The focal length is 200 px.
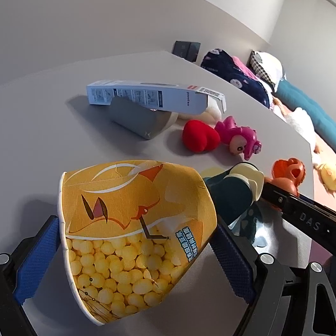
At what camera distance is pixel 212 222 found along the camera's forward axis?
103 mm

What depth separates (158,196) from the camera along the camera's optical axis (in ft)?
0.354

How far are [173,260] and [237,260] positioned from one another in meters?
0.032

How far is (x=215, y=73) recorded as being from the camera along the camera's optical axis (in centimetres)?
63.7

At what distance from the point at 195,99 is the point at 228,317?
194 mm

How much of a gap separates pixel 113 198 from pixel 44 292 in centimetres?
8.1

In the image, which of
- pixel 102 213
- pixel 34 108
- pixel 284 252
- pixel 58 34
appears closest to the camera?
pixel 102 213

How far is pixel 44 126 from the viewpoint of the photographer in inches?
7.19

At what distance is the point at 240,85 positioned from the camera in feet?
1.994

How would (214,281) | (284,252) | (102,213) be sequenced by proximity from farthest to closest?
(284,252) > (214,281) > (102,213)

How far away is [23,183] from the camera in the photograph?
0.132 meters

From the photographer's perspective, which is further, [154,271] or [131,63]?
[131,63]

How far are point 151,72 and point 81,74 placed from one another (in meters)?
0.141

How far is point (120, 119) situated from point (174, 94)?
67mm

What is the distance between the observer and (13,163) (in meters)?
0.140

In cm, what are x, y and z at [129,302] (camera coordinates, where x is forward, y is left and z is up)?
(7.9, 1.6, -6.6)

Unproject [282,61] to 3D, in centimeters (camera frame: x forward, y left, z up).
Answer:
(213.2, -170.5, 148.3)

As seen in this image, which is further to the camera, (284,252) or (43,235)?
(284,252)

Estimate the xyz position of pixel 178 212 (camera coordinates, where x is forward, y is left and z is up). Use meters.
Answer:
(0.103, -0.006, -0.024)

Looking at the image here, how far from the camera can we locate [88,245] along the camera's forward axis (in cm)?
9.1

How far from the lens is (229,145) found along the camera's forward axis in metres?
0.262

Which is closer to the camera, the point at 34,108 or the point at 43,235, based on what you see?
the point at 43,235

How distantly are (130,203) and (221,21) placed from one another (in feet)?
2.983
